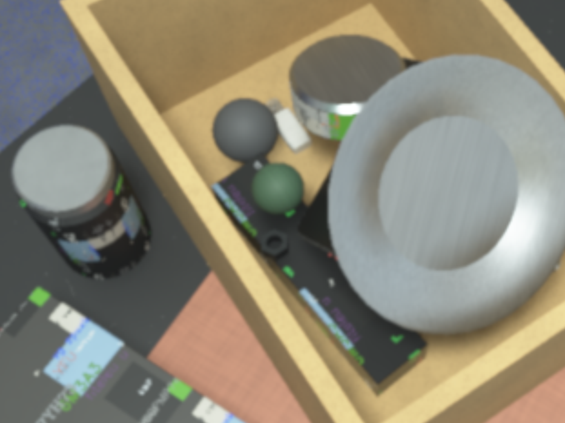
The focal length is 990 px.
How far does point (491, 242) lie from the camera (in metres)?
0.65

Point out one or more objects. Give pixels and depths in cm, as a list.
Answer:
- ball (278, 187): 74.3 cm
- box (322, 285): 74.8 cm

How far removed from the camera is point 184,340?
0.78 m

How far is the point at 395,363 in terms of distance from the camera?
719mm

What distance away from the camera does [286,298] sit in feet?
2.58

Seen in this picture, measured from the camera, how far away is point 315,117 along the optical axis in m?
0.70

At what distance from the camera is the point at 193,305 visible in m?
0.79

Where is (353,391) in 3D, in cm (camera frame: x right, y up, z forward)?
(5.4, -13.7, 75.1)

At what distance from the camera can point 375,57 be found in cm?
72.1

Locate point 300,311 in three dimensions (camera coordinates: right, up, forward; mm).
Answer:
(15, -78, 781)

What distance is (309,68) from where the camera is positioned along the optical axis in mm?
720
